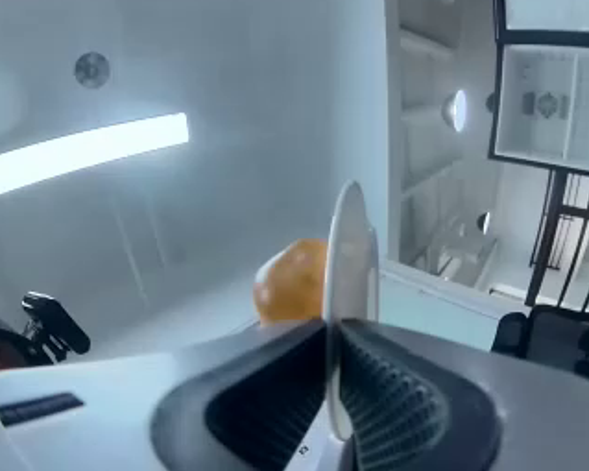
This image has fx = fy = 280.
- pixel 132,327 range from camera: 2.00 m
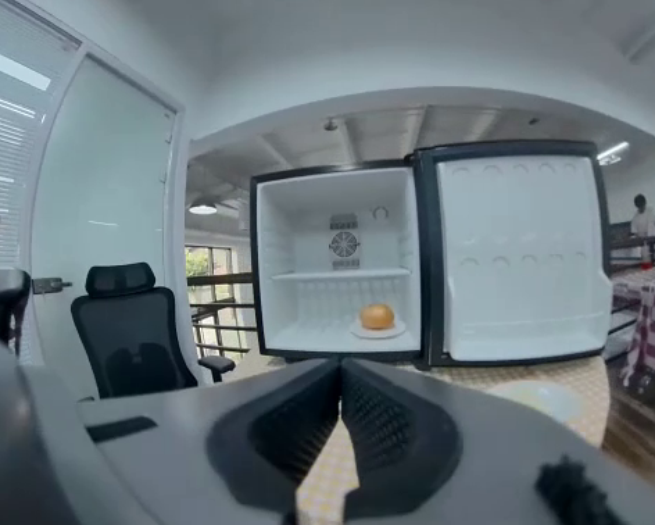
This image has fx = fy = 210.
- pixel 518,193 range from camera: 0.28 m
